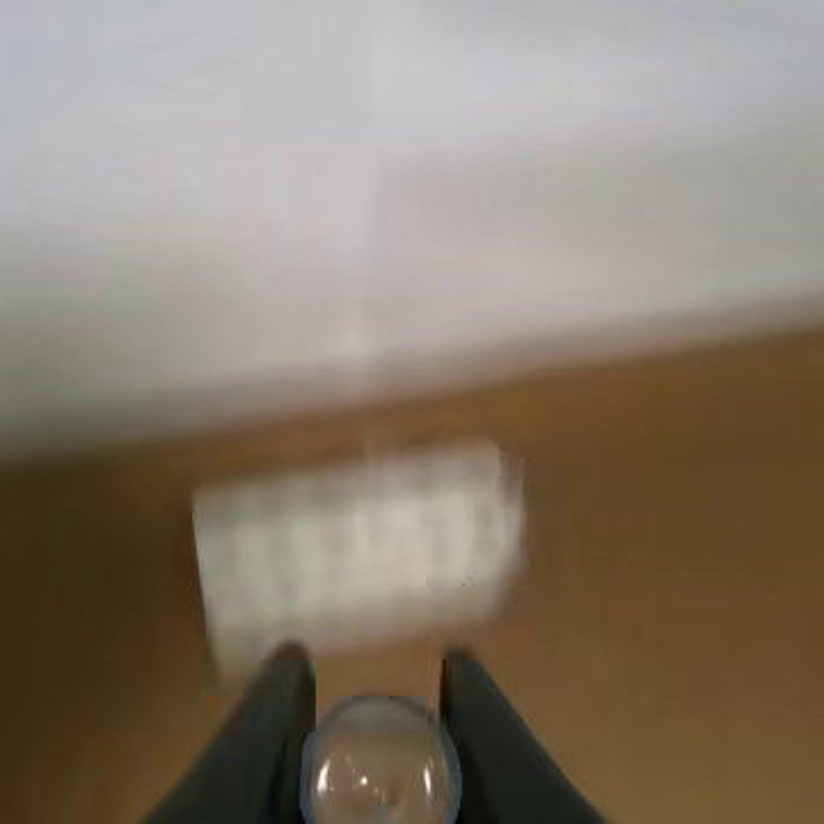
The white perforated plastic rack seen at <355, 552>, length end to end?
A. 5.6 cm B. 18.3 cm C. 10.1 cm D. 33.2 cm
B. 18.3 cm
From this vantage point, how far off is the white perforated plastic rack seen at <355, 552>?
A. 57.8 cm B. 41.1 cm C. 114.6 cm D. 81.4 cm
B. 41.1 cm
